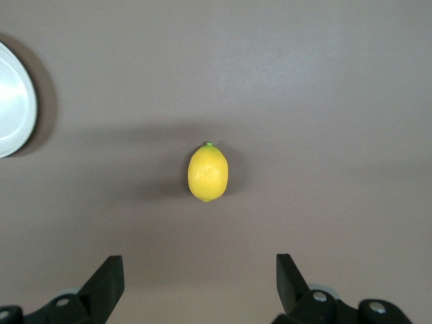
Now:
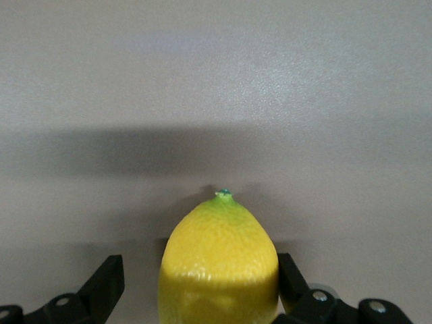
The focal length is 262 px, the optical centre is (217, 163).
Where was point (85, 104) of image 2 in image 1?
[161, 113]
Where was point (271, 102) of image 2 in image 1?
[229, 111]
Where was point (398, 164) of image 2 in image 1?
[278, 132]
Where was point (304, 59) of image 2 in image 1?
[240, 95]
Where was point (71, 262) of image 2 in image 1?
[155, 174]
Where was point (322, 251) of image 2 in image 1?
[251, 167]
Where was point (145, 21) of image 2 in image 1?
[182, 83]
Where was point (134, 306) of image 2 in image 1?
[179, 191]
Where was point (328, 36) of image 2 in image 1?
[248, 87]
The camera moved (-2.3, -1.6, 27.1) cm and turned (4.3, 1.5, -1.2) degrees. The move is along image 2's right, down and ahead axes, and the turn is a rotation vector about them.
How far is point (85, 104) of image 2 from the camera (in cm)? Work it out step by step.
Match in image 1: (161, 113)
Lens distortion: small
Without the rotation = (161, 113) rotated by (-4.3, -1.5, 1.2) degrees = (155, 132)
Parallax in x = 155 - 85 = 70 px
Pixels from centre = 155 - 217 = -62 px
Depth = (focal length · move right - pixels from centre · move ahead) / parallax = (262 · (-2.3) - (-62) · 27.1) / 70 = (-602.6 - (-1680.2)) / 70 = 1077.6 / 70 = 15.4 cm
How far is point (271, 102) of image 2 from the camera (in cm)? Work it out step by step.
Match in image 1: (229, 111)
Lens distortion: small
Without the rotation = (229, 111) rotated by (-4.3, -1.5, 1.2) degrees = (223, 131)
Parallax in x = 223 - 271 = -48 px
Pixels from centre = 223 - 217 = 6 px
Depth = (focal length · move right - pixels from centre · move ahead) / parallax = (262 · (-2.3) - 6 · 27.1) / (-48) = (-602.6 - 162.6) / (-48) = -765.2 / (-48) = 15.9 cm
